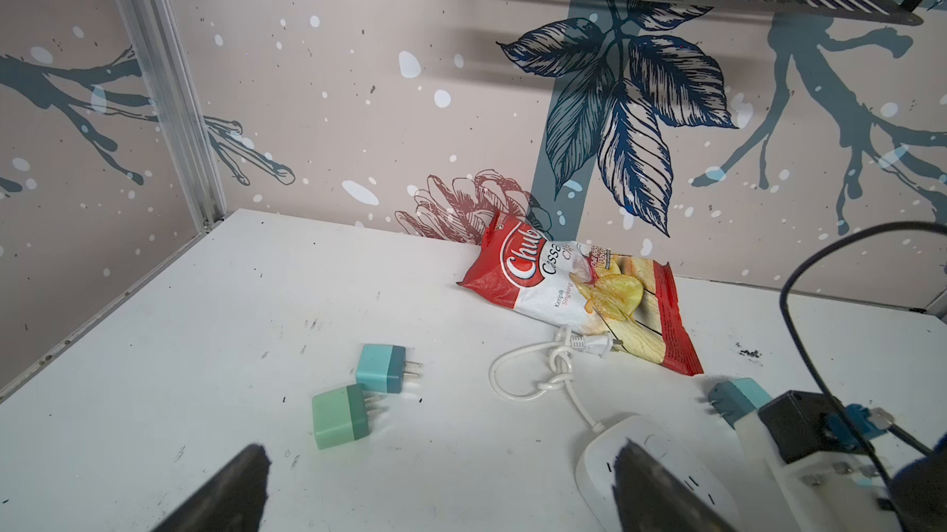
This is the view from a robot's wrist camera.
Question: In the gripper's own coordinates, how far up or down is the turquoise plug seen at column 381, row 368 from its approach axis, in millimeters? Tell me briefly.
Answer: Move 165 mm down.

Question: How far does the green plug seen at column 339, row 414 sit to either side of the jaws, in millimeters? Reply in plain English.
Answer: For the green plug seen at column 339, row 414: 85 mm to the left.

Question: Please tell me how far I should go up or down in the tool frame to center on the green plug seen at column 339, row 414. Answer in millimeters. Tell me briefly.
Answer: Shift 171 mm down.

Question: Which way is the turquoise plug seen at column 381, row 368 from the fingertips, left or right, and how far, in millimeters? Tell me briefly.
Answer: Should be 54 mm to the left.

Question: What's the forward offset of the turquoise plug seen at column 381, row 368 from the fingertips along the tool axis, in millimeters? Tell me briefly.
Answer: It's 211 mm.

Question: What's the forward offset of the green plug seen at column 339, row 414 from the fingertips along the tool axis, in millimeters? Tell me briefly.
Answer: Looks like 164 mm.

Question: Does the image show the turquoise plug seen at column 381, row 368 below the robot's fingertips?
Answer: No.

